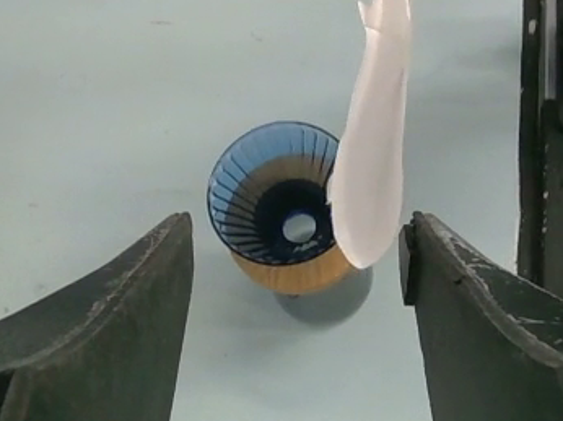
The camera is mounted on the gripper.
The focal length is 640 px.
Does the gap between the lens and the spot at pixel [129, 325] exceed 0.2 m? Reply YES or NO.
NO
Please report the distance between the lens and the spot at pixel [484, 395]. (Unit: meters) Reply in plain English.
Somewhere near 0.091 m.
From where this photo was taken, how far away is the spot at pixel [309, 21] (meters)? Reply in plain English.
About 0.672 m from the camera.
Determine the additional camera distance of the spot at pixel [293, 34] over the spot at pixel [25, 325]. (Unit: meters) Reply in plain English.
My estimate is 0.581 m.
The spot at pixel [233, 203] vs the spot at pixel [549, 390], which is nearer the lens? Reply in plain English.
Should be the spot at pixel [549, 390].
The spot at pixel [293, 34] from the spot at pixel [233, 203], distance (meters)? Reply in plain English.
I'd say 0.314 m.
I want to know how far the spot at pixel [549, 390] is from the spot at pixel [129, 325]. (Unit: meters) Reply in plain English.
Best guess: 0.060 m.
